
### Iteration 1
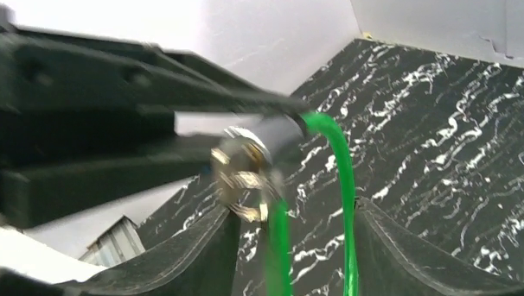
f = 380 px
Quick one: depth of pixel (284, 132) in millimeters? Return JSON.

{"result_mm": 152}


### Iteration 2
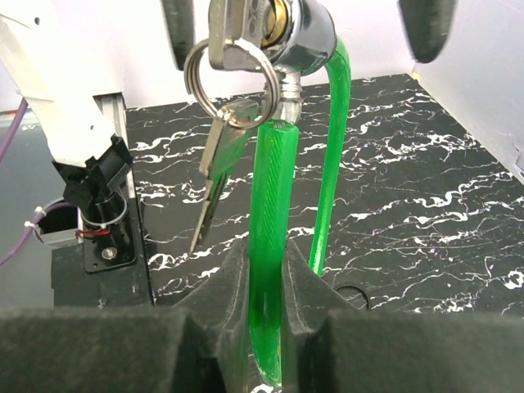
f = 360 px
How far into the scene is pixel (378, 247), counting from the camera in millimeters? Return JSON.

{"result_mm": 554}


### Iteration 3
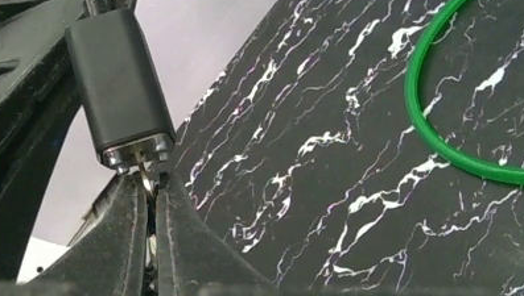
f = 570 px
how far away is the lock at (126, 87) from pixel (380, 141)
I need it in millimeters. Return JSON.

{"result_mm": 477}

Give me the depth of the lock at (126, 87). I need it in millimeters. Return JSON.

{"result_mm": 134}

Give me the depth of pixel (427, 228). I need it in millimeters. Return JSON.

{"result_mm": 511}

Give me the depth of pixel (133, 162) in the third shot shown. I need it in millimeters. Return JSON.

{"result_mm": 135}

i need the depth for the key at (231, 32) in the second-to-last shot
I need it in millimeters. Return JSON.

{"result_mm": 86}

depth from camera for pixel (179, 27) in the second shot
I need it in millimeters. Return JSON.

{"result_mm": 110}

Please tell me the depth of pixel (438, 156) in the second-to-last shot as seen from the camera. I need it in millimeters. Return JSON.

{"result_mm": 706}

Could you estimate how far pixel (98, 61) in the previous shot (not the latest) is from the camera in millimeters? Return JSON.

{"result_mm": 698}

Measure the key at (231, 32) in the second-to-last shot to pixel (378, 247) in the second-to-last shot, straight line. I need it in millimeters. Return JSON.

{"result_mm": 520}

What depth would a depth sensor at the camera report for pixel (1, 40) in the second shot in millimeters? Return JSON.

{"result_mm": 328}

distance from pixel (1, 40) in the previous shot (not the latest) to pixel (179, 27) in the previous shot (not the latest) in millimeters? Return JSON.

{"result_mm": 318}

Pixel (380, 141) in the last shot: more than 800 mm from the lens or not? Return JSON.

{"result": false}

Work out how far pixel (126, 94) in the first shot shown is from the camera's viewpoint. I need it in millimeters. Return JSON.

{"result_mm": 149}

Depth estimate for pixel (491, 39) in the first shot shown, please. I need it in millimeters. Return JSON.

{"result_mm": 674}

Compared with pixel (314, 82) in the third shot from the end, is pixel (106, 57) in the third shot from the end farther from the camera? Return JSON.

{"result": false}

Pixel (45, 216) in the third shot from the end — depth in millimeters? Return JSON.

{"result_mm": 141}

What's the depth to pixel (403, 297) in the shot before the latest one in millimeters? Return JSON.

{"result_mm": 500}

